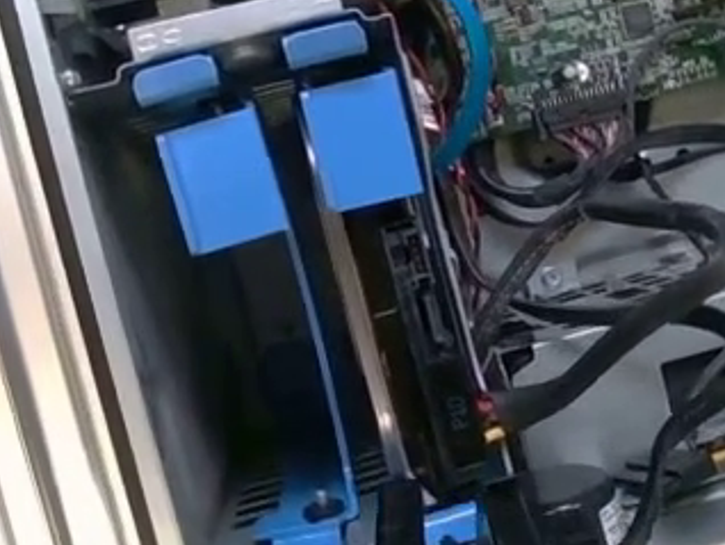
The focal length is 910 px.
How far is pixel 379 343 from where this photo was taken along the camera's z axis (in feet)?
0.64

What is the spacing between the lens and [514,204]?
32.6cm

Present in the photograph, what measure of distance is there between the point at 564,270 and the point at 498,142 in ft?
0.18

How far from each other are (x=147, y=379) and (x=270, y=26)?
77 mm

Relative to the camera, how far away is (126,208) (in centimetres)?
20.8

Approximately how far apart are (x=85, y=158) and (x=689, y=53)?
0.24 metres

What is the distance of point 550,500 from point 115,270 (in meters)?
0.11

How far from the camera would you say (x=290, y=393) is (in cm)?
33.1

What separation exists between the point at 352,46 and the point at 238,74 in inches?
1.07

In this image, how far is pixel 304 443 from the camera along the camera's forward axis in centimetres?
30.0

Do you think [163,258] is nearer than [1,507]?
Yes

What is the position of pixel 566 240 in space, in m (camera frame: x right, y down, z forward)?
(0.077, -0.012, 0.338)

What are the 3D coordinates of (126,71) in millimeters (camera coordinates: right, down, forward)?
(-48, -41, 184)

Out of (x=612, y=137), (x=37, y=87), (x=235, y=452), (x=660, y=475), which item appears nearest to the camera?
(x=37, y=87)

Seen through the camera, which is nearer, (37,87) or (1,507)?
(37,87)

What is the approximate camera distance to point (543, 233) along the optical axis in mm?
298

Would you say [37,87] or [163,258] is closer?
[37,87]

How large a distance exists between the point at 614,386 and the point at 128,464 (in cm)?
13.5

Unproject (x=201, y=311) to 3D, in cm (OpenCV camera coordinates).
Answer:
(-5.4, 1.3, 30.3)

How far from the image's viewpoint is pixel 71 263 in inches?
6.86

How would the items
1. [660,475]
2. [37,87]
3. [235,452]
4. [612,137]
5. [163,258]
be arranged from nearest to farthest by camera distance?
1. [37,87]
2. [660,475]
3. [163,258]
4. [235,452]
5. [612,137]

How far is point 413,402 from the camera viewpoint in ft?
0.64

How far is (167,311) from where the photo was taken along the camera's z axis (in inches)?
9.40
